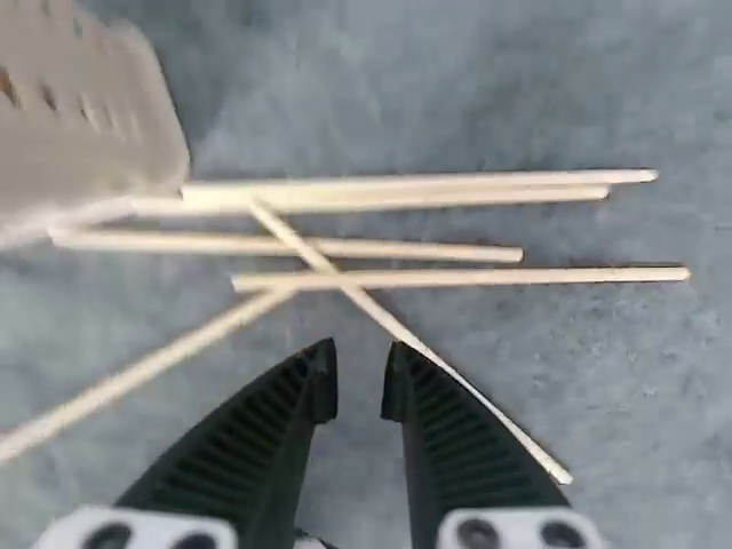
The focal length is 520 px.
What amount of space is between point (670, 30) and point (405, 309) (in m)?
0.159

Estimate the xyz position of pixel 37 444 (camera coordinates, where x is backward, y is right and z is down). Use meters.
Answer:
(-0.222, -0.138, 0.075)

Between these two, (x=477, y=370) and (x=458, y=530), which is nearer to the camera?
(x=458, y=530)

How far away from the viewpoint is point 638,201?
223 mm

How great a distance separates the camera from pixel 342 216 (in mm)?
216

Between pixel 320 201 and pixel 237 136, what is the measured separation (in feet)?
0.140

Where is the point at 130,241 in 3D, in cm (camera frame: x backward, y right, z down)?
(-21.3, -9.3, -1.1)

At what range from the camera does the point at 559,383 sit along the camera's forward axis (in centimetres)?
23.0

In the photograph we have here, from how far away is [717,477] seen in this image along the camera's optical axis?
238 mm

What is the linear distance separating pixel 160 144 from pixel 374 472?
0.543 ft

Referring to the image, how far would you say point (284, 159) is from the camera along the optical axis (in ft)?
0.697

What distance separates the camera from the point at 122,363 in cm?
21.9

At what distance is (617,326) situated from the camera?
22.8 cm

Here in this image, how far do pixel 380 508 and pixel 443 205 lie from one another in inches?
5.46

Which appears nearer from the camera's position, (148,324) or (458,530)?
(458,530)

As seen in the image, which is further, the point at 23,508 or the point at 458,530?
the point at 23,508

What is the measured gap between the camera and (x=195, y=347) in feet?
0.710

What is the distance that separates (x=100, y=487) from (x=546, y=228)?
223 mm

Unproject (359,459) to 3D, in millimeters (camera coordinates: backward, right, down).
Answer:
(-232, 0, 85)

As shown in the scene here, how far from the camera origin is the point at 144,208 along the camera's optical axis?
213 millimetres

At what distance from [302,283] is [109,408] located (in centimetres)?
9.9
